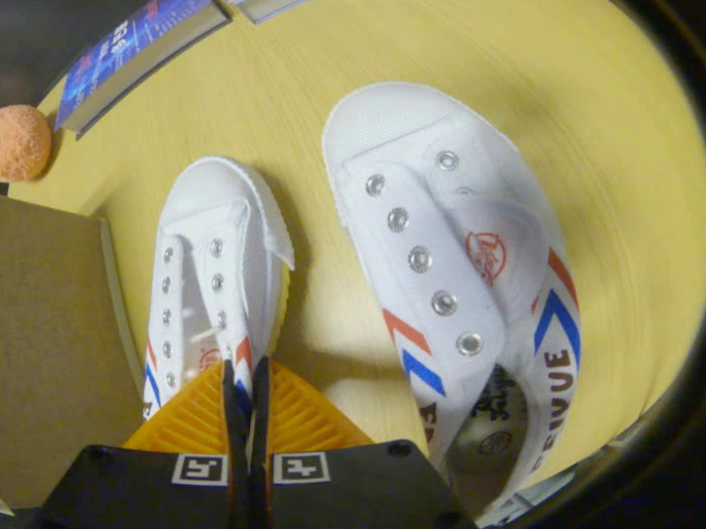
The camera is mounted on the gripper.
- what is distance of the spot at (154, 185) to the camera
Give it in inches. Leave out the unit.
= 9.2
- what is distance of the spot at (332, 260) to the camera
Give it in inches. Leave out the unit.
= 7.3
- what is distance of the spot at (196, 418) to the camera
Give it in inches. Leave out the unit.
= 3.6
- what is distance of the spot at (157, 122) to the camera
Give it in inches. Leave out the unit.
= 9.6
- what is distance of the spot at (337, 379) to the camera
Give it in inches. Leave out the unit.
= 6.9
